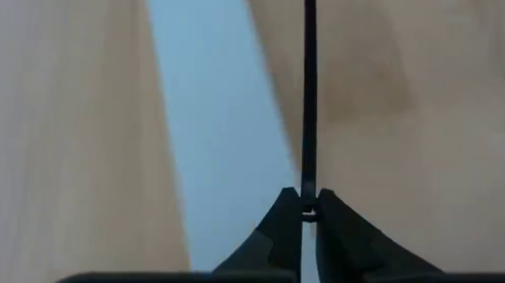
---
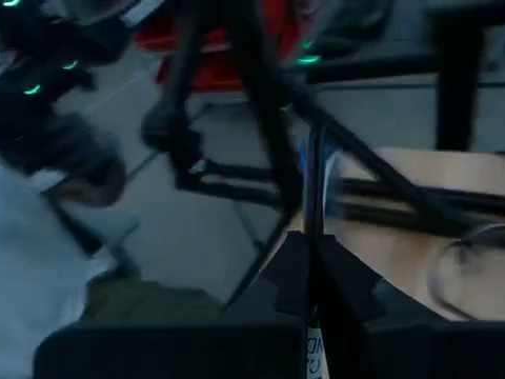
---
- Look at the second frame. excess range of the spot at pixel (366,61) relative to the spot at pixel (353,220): 18.7cm.
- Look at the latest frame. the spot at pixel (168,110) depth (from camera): 59.1cm.
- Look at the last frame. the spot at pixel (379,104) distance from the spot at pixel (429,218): 160.6cm.
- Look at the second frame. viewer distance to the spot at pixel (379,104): 187.1cm.
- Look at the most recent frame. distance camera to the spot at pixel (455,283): 37.8cm.
